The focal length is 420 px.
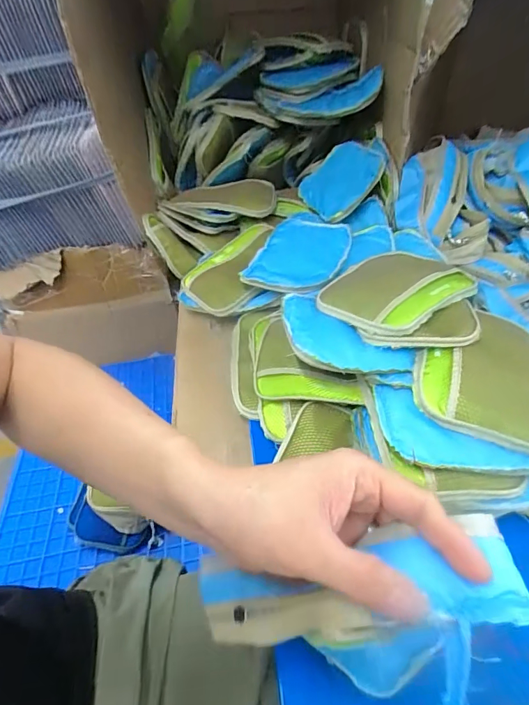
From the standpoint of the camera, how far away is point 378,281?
528 millimetres

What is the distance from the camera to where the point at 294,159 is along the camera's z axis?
2.896 feet

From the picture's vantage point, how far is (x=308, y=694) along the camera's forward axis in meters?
0.315

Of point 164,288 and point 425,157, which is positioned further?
point 164,288

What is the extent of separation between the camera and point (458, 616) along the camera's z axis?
0.664 feet

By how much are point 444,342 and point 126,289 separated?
75.4 cm

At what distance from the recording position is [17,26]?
869 millimetres

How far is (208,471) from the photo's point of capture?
0.243 meters

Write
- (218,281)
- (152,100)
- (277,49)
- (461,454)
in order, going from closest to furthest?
(461,454) < (218,281) < (277,49) < (152,100)

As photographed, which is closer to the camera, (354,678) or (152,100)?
(354,678)

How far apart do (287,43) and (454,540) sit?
91.5cm

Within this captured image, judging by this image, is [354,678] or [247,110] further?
[247,110]

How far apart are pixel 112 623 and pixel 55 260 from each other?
0.752 m

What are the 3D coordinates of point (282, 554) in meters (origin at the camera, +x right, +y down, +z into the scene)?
(0.009, 0.101, 0.207)

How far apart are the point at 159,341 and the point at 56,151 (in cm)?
45.4

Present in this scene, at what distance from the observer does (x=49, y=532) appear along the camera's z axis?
0.762 metres

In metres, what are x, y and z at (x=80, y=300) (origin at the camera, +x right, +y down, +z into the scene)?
(-0.427, -0.121, 0.988)

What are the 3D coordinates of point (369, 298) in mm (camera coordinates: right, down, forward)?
(134, -69, 526)

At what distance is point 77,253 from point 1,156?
0.214 m

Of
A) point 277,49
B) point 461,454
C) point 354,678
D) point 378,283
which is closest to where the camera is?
point 354,678

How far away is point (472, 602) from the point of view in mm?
207

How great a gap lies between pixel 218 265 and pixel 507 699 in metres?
0.614

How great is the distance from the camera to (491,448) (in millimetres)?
366
